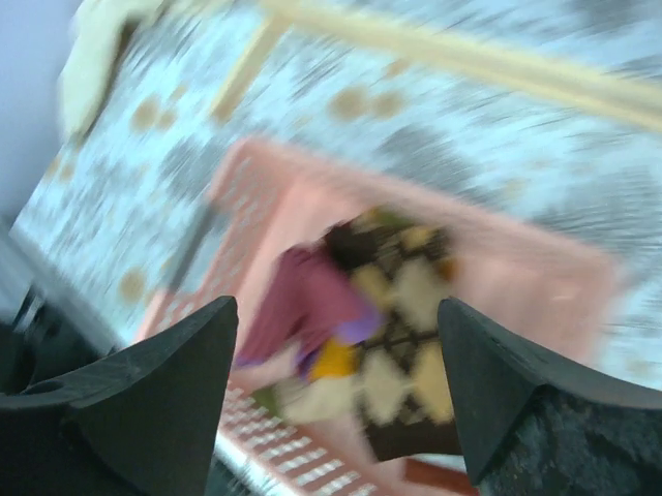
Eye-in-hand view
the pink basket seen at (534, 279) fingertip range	22.5 centimetres
